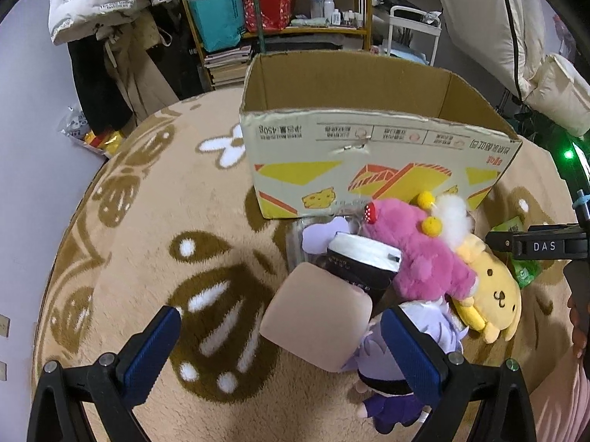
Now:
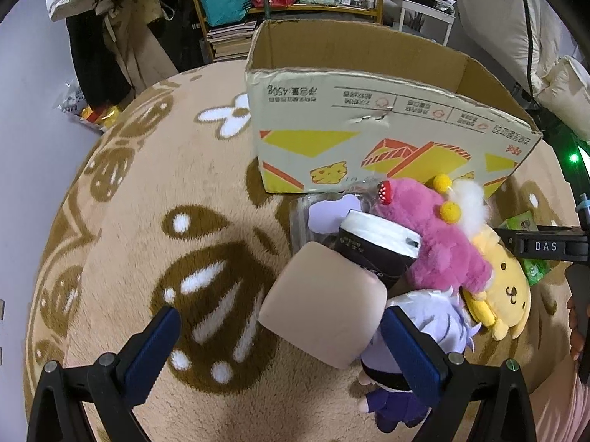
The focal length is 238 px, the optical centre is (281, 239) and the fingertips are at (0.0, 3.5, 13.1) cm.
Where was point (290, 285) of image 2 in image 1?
[286, 300]
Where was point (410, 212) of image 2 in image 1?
[393, 229]
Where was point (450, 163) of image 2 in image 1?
[433, 180]
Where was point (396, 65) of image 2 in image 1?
[381, 88]
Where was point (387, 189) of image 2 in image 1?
[371, 210]
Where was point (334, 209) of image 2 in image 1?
[325, 231]
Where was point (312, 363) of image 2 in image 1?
[310, 372]
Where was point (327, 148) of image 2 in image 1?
[315, 177]
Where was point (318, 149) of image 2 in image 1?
[307, 178]
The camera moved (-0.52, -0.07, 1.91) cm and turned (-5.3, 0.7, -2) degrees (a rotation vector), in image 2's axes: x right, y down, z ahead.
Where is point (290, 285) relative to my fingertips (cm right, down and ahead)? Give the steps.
Match in image 1: (286, 300)
Lens distortion: too large to triangulate
Depth ≈ 10.0 cm
Right of the camera = (x − centre x) × depth / focal length = (290 − 281) × 10.0 / 238 = 0.4 cm
Down from the camera = (y − centre y) × depth / focal length = (285 − 239) × 10.0 / 238 = 1.9 cm
From the fingertips = (right, down, depth) − fingertips = (0.4, 1.9, 10.0) − (0.0, 3.5, 13.1) = (0.4, -1.6, -3.1) cm
If I closed now, would that point be between the fingertips? no
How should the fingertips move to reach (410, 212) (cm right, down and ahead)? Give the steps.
Match in image 1: (393, 229)
Lens distortion: too large to triangulate
Depth ≈ 14.1 cm
Right of the camera ≈ 8.7 cm
Down from the camera ≈ -1.8 cm
From the fingertips = (right, down, depth) − fingertips = (8.7, -1.8, 14.1) − (0.0, 3.5, 13.1) = (8.7, -5.3, 1.0) cm
If I closed now, would that point be between the fingertips? no
